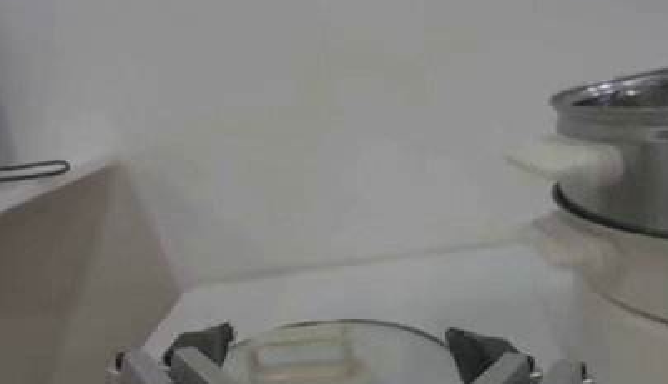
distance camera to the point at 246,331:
24.3in
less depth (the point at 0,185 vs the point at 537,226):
the point at 537,226
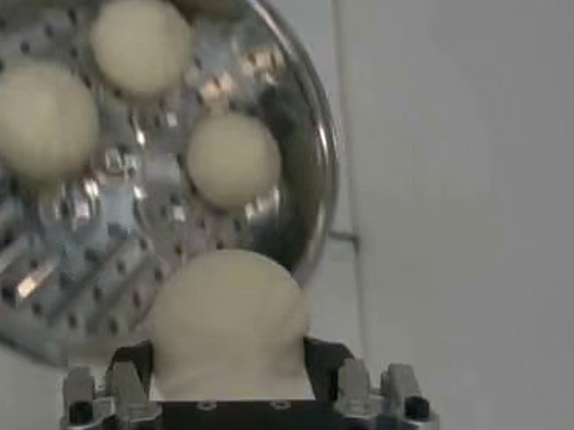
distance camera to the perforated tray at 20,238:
12.4in
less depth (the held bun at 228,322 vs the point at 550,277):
the held bun at 228,322
